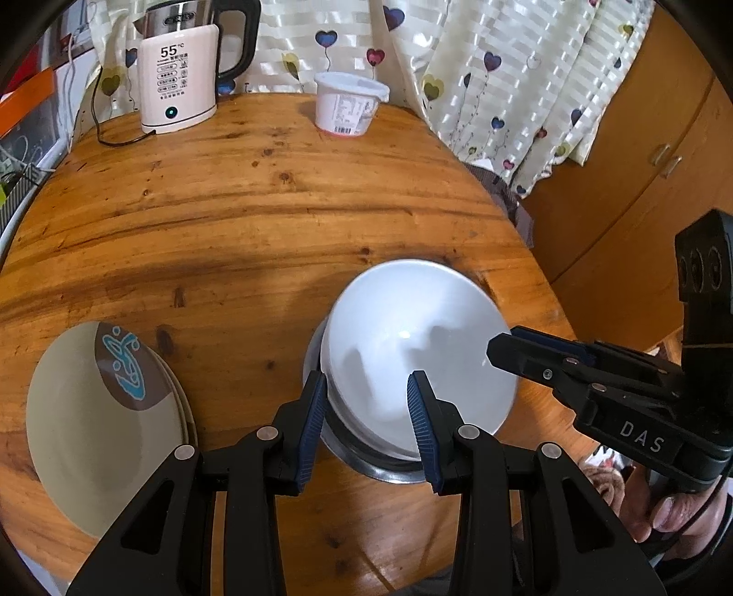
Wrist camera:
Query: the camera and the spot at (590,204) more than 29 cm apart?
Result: yes
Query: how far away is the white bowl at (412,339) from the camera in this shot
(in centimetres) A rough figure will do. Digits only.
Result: 17
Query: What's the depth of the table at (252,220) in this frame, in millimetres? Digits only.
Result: 253
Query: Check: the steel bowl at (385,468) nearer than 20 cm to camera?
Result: yes
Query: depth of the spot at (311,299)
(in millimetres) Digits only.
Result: 227
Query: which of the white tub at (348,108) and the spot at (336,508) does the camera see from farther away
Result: white tub at (348,108)
